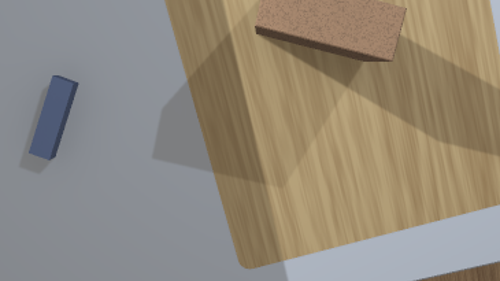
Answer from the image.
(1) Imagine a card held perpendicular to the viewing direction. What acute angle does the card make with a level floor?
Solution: 7 deg.
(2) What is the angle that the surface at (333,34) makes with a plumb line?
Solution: 90 deg.
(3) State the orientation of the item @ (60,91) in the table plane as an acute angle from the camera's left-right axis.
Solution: 70 deg.
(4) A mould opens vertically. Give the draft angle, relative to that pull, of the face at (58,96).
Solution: 90 deg.
